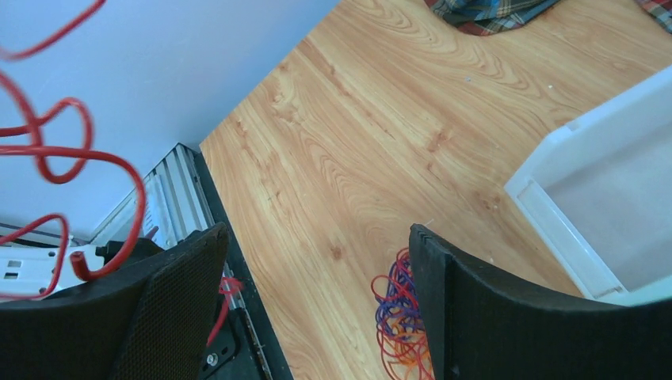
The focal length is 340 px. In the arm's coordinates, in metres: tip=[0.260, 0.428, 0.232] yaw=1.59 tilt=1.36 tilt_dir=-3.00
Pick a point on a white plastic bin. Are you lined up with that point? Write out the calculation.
White plastic bin: at (589, 189)
Spot straight below the gripper: (438, 298)
Gap right in the image ≈ 0.139 m
Gap up in the image ≈ 0.079 m
Image right, in the arm's axes = (cos(yaw), sin(yaw)) = (cos(1.59), sin(1.59)) = (-0.019, 1.000)
Image up, in the arm's axes = (-sin(yaw), cos(yaw)) = (-1.000, -0.019)
Move = gap right × image right + gap up × image up = 0.139 × (-0.019, 1.000) + 0.079 × (-1.000, -0.019) = (-0.082, 0.137) m
Goal = tip + move = (0.260, 0.428) + (-0.082, 0.137) = (0.178, 0.565) m
Length of the move = √((-0.082)² + 0.137²) = 0.160 m
Lined up (within 0.02 m)? 0.160 ≥ 0.02, so no
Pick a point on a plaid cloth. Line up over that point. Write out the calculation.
Plaid cloth: at (482, 17)
Spot straight below the gripper: (438, 298)
Gap right in the image ≈ 0.096 m
Gap up in the image ≈ 0.295 m
Image right, in the arm's axes = (cos(yaw), sin(yaw)) = (cos(1.59), sin(1.59)) = (-0.019, 1.000)
Image up, in the arm's axes = (-sin(yaw), cos(yaw)) = (-1.000, -0.019)
Move = gap right × image right + gap up × image up = 0.096 × (-0.019, 1.000) + 0.295 × (-1.000, -0.019) = (-0.297, 0.090) m
Goal = tip + move = (0.260, 0.428) + (-0.297, 0.090) = (-0.037, 0.518) m
Length of the move = √((-0.297)² + 0.090²) = 0.310 m
Lined up before the move (within 0.02 m)? 0.310 ≥ 0.02, so no
